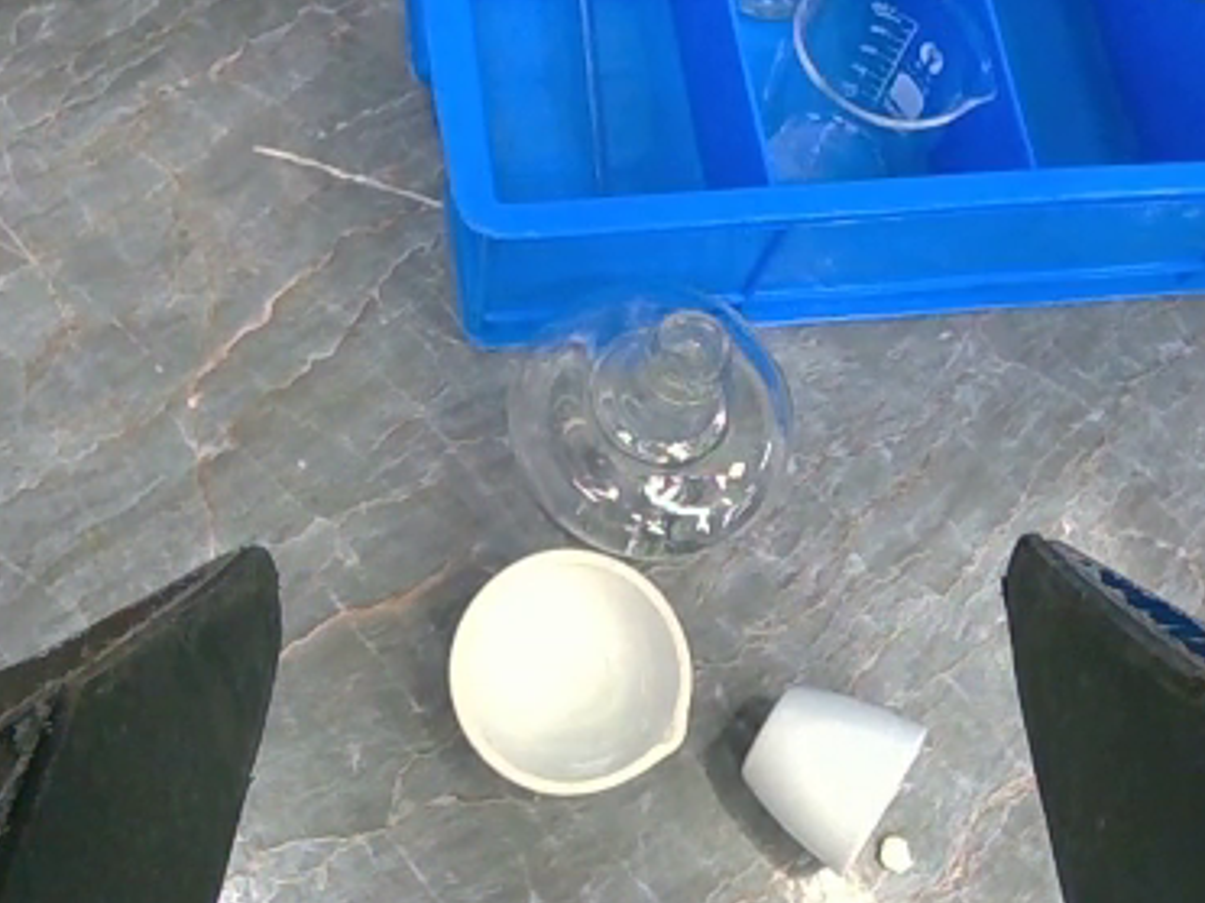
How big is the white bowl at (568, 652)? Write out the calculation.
Real span ~ 6.4 cm
Edge pixels: (571, 551), (571, 794)
Span in pixels = 794 - 551 = 243 px
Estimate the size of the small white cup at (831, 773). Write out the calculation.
Real span ~ 3.8 cm
Edge pixels: (758, 733), (889, 805)
Span in pixels = sqrt((889 - 758)**2 + (805 - 733)**2) = 149 px
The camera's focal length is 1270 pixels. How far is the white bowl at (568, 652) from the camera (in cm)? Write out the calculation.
Depth = focal length * real span / span in pixels = 1270 * 6.4 / 243 = 33.4 cm
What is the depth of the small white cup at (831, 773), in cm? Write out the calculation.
Depth = focal length * real span / span in pixels = 1270 * 3.8 / 149 = 32.4 cm
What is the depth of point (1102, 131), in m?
0.46
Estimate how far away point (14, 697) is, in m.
0.10
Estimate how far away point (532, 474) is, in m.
0.37
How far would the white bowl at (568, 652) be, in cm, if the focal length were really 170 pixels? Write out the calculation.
Depth = focal length * real span / span in pixels = 170 * 6.4 / 243 = 4.5 cm
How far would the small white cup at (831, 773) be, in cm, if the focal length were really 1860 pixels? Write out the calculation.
Depth = focal length * real span / span in pixels = 1860 * 3.8 / 149 = 47.4 cm
